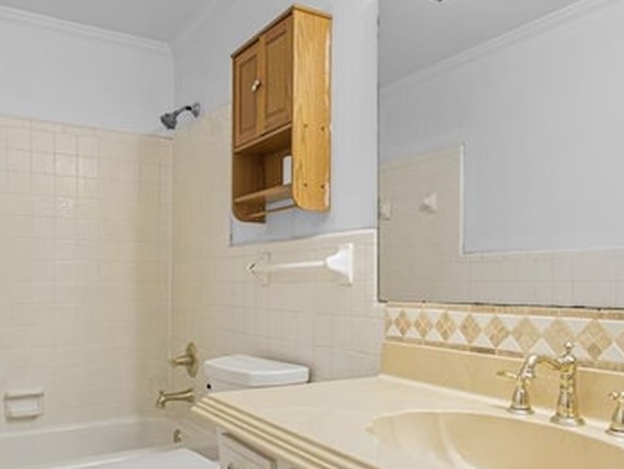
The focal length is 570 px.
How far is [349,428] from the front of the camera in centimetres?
98

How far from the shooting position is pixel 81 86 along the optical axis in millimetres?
2993

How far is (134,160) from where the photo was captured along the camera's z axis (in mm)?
3104

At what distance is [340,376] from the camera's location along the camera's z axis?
1744 millimetres

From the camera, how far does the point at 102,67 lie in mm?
3056

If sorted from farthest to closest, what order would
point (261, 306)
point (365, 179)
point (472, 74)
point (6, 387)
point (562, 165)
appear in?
1. point (6, 387)
2. point (261, 306)
3. point (365, 179)
4. point (472, 74)
5. point (562, 165)

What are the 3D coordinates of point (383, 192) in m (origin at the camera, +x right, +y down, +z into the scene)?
(0.20, -0.12, 1.64)

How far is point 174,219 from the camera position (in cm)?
313

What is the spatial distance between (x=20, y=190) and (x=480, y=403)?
244 cm

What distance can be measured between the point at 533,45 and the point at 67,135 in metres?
2.38

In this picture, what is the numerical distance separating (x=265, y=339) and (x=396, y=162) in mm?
910

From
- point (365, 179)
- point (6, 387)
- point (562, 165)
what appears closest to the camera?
point (562, 165)

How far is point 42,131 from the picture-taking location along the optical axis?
9.41 ft

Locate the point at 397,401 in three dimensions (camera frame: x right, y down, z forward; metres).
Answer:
(0.19, 0.37, 1.23)

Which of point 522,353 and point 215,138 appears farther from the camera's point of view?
point 215,138

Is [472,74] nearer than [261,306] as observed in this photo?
Yes

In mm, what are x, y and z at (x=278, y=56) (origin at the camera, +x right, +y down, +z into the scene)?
(-109, -569, 1915)

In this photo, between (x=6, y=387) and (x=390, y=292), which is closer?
(x=390, y=292)

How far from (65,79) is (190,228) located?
0.96 m

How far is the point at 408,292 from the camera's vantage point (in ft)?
5.00

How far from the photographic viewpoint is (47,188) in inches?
113

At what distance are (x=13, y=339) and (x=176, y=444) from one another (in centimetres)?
93

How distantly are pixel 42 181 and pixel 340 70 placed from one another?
1.76 m
